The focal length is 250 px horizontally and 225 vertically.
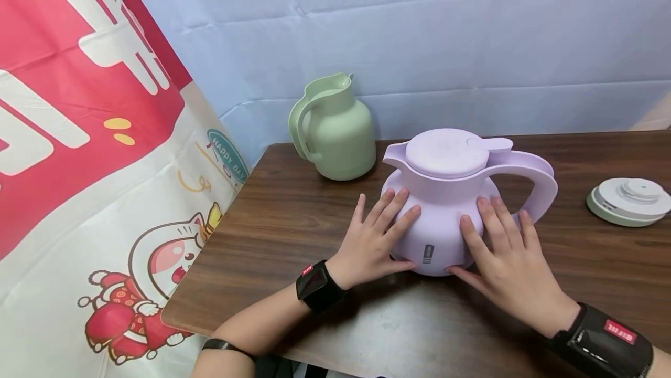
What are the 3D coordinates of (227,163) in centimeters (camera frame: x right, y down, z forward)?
(-34.6, -9.6, 85.0)

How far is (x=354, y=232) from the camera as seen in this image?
36.4cm

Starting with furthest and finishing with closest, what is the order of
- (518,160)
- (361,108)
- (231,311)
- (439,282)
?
(361,108), (231,311), (439,282), (518,160)

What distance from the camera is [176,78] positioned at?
564mm

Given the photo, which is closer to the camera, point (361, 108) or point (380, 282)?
point (380, 282)

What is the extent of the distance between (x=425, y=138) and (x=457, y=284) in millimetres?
278

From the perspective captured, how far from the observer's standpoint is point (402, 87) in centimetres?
58.0

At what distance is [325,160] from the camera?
56.6 cm

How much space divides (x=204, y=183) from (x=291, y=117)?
290 millimetres

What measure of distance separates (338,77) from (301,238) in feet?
1.31

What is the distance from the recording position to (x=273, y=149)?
805 mm

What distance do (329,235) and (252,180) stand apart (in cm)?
32.9

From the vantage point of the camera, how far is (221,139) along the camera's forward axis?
79.4 centimetres

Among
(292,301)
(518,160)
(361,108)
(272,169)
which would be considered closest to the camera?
(518,160)

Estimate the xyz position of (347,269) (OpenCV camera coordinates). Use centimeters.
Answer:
(2.4, 12.3, 34.2)

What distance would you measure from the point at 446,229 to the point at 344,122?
1.005 ft

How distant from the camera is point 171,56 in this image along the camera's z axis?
538mm

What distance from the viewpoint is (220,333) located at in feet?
1.21

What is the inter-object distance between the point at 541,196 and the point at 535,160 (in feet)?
0.16

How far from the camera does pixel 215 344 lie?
35.6 cm

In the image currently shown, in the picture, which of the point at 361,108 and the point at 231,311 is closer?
the point at 231,311

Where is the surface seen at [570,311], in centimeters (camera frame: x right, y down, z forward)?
(25.4, 14.4, 26.4)
